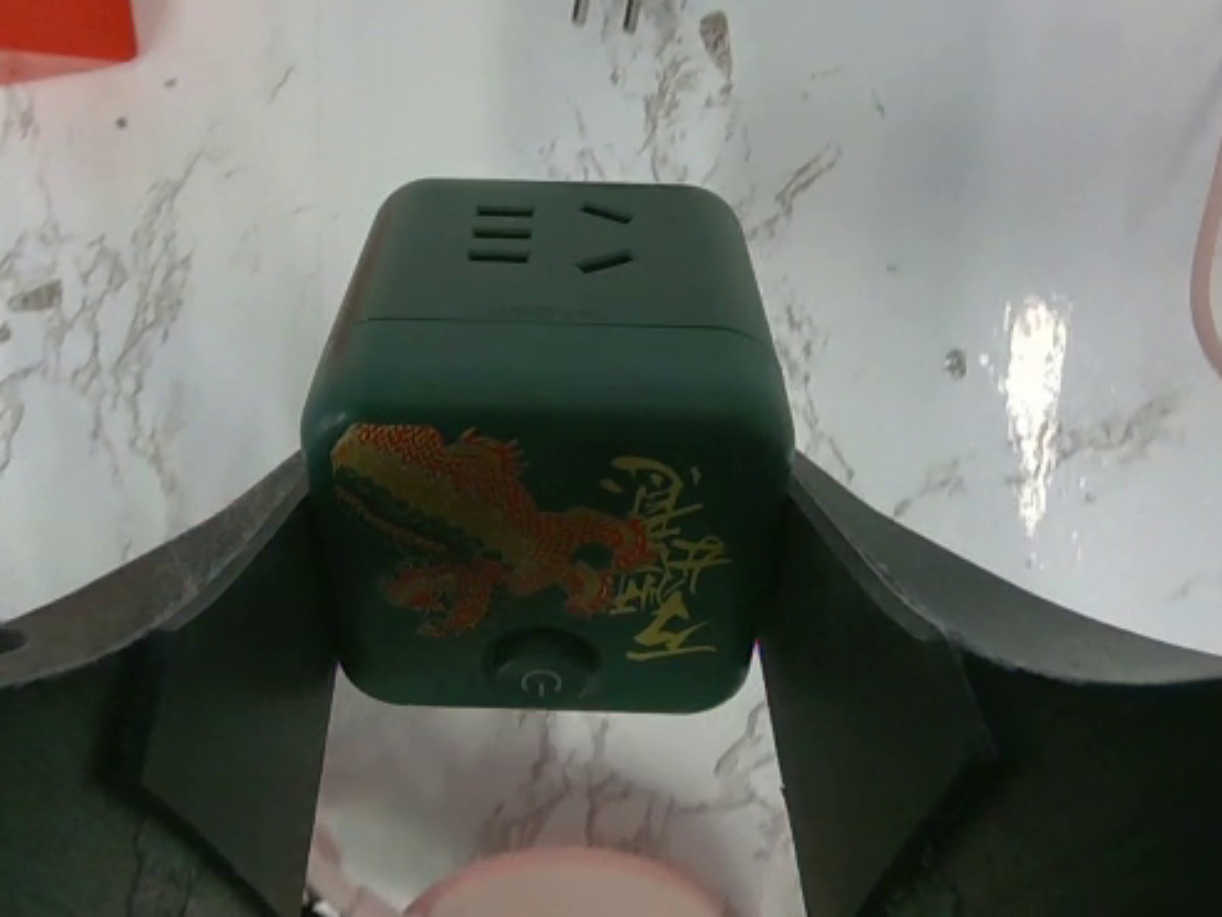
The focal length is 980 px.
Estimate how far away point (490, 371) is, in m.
0.108
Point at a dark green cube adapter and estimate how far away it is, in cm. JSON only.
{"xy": [547, 421], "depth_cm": 10.7}
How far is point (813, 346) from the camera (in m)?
0.237
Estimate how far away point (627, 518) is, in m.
0.112
